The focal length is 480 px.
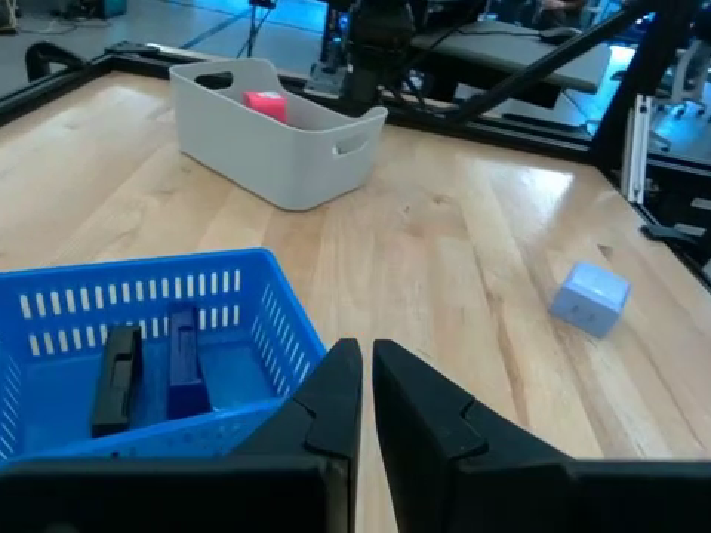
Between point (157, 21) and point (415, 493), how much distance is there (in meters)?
5.310

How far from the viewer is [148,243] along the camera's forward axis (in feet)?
1.204

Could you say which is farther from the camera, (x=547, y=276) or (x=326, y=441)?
(x=547, y=276)

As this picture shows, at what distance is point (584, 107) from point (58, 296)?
932mm

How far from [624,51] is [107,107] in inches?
27.28

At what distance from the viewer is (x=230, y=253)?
0.915ft

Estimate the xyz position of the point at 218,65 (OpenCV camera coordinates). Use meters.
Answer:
(-0.155, -0.226, 0.531)

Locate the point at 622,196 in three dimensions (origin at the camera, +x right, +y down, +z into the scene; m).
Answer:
(0.349, -0.092, 0.655)

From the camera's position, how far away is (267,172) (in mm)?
432

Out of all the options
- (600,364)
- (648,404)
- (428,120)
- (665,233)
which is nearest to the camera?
(648,404)

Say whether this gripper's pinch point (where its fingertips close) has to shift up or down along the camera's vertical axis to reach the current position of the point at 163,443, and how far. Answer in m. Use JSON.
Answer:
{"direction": "down", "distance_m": 0.049}

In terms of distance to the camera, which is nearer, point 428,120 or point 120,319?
point 120,319

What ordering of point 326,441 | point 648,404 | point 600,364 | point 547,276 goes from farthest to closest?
point 547,276
point 600,364
point 648,404
point 326,441

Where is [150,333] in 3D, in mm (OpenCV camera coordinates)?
(-122, 40, 275)

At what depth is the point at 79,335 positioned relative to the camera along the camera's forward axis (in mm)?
257

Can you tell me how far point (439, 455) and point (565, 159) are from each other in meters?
0.752

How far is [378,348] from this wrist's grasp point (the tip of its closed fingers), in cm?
0.8

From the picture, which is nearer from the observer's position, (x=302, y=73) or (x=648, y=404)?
(x=648, y=404)

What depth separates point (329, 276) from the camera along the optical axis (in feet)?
1.249

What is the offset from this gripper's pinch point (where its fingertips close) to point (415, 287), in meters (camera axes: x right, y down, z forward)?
(0.045, -0.003, 0.281)

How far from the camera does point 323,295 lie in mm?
360

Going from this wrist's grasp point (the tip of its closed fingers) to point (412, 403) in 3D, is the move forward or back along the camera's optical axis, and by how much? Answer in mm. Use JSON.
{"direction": "back", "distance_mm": 34}

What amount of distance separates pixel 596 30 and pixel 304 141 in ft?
1.619

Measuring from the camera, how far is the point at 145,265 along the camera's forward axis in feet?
0.841

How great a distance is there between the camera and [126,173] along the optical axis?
1.461ft

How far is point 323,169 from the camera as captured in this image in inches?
17.11

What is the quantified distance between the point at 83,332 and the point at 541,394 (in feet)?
0.936
